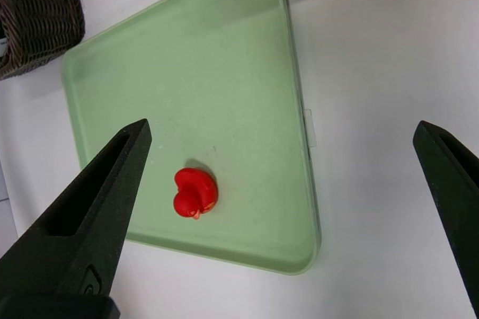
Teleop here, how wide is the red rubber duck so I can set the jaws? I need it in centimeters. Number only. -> 4
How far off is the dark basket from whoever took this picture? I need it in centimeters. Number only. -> 40
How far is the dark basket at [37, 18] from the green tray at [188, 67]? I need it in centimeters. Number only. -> 20
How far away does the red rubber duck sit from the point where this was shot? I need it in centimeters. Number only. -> 33
